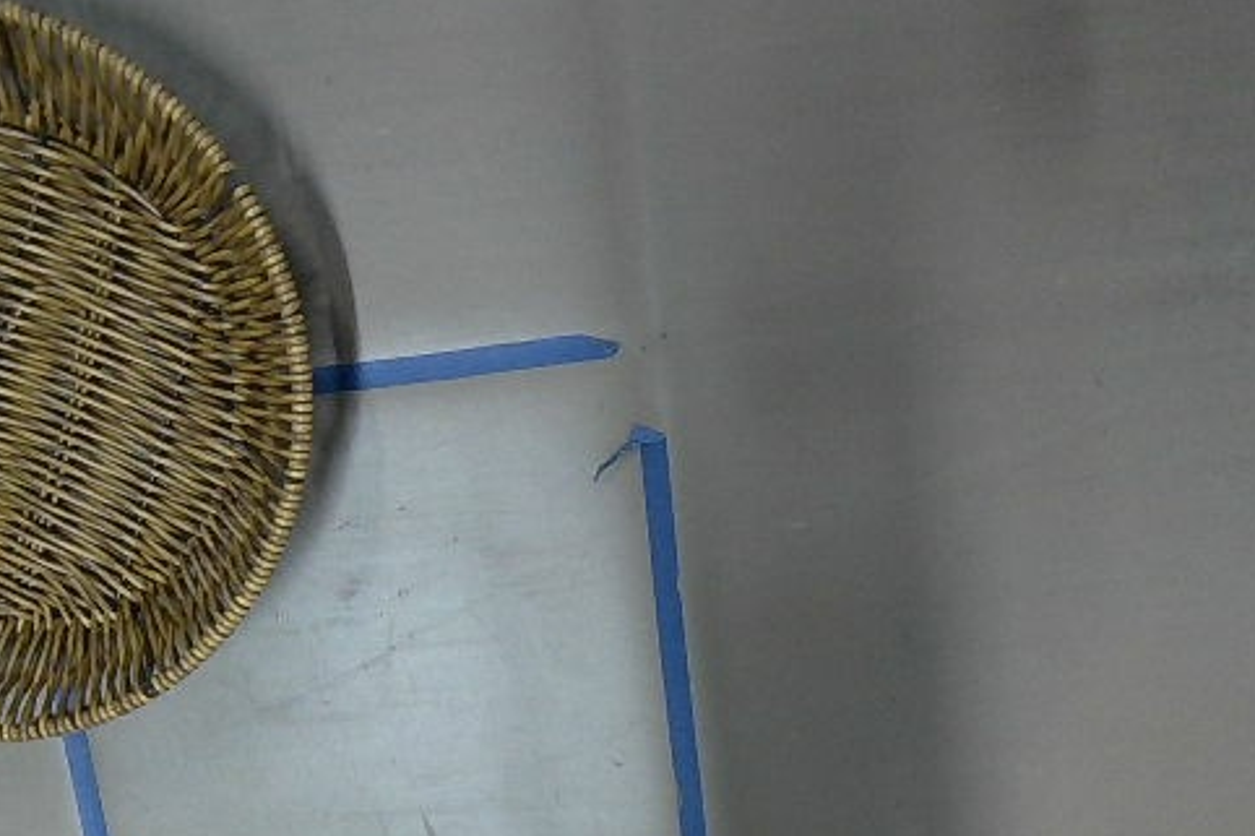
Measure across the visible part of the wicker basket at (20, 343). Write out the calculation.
Actual span ≈ 24.1 cm
Edge pixels: (20, 9), (20, 738)
Apparent span = 738 − 9 = 729 px
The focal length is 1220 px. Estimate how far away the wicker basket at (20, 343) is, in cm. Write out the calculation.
Distance = focal length × actual span ÷ apparent span = 1220 × 24.1 ÷ 729 = 40.3 cm
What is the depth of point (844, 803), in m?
0.469
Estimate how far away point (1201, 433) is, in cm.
43.0
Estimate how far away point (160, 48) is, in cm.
41.1
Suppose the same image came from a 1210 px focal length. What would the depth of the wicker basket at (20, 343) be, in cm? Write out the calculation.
Distance = focal length × actual span ÷ apparent span = 1210 × 24.1 ÷ 729 = 40.0 cm
